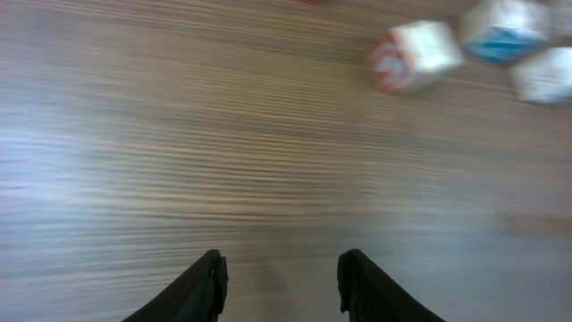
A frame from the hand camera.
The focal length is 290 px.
- Which side of the red-printed cube near (411, 55), right or left in the camera view, faces away from the blue-printed cube near (505, 32)?
= left
- Camera's view: is leftward or rightward the way to push the red-printed cube near (411, 55) so it ends up touching the blue-printed cube near (505, 32)?
= rightward
